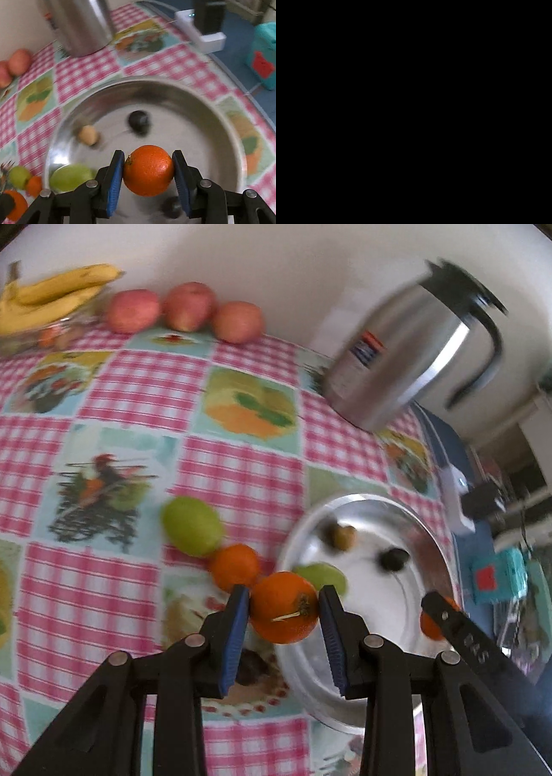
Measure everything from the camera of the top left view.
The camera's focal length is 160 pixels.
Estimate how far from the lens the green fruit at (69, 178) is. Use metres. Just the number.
0.154
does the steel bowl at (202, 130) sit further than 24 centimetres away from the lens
No.
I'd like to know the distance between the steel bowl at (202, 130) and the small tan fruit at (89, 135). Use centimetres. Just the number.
14.2
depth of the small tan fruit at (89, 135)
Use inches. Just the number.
7.6
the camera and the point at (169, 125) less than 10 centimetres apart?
No.
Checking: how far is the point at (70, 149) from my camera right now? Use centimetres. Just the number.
19.9
